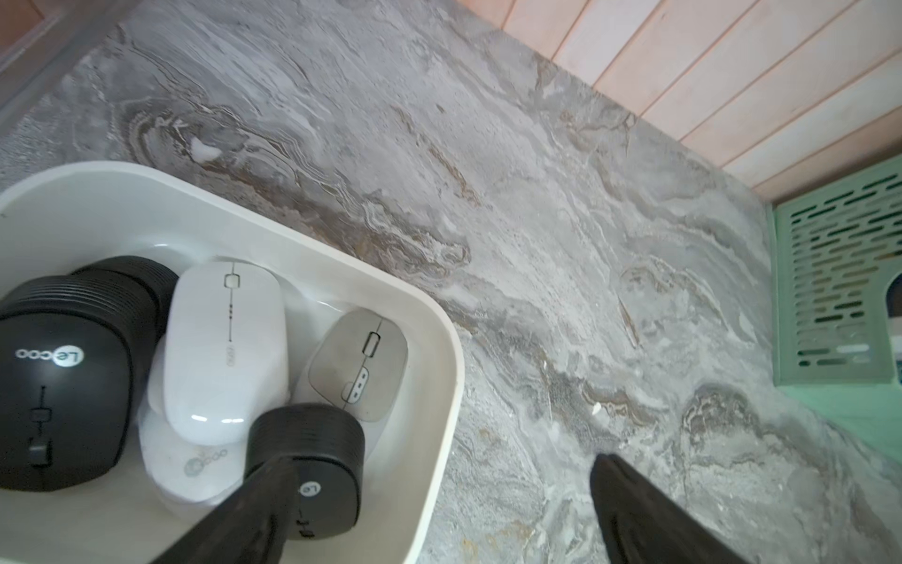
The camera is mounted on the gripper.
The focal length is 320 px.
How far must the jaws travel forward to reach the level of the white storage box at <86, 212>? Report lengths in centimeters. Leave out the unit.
12.5
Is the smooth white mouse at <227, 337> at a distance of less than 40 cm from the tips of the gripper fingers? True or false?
true
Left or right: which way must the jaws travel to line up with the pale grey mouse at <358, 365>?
left
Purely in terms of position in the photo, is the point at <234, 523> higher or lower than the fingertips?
lower
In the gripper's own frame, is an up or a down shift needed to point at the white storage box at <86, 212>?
up
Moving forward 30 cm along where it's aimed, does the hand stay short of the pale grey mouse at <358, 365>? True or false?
false
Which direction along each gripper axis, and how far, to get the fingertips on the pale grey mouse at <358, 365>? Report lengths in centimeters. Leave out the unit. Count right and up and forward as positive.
-5.6, -4.9, 10.3
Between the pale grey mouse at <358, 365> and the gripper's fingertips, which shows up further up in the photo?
the pale grey mouse at <358, 365>
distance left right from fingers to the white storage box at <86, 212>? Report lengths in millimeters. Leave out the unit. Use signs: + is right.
-213
